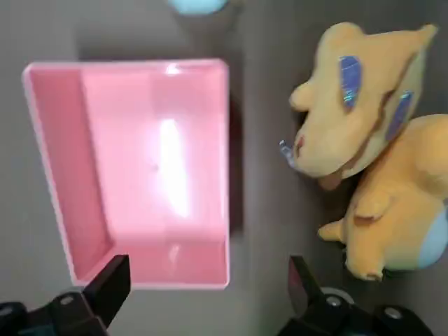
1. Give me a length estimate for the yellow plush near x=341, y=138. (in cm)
My estimate is 19.1 centimeters.
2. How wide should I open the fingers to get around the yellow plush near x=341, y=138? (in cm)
I'd say 13.5 centimeters.
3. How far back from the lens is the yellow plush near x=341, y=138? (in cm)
It's roughly 31.2 centimeters from the lens.
